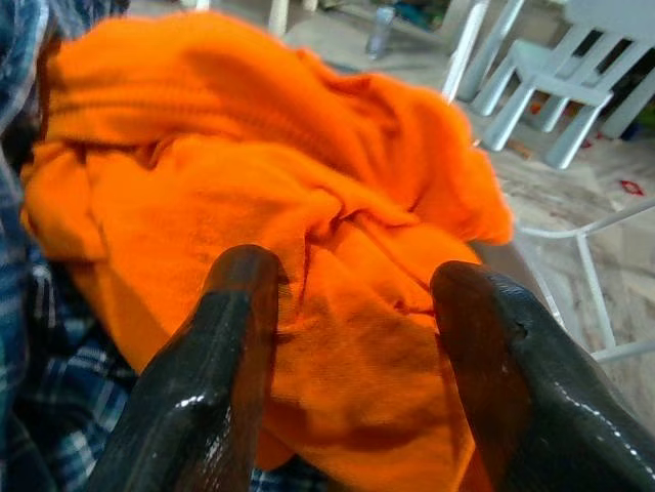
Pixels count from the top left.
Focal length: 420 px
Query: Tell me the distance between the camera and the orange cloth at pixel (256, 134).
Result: 0.161 m.
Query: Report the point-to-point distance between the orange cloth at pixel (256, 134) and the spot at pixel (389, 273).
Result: 0.082 m.
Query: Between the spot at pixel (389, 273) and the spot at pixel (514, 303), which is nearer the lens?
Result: The spot at pixel (514, 303).
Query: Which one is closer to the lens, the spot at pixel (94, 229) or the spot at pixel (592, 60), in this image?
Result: The spot at pixel (94, 229).
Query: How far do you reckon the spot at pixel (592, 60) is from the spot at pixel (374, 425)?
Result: 1.504 m.
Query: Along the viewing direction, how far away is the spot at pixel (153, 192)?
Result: 0.116 m.
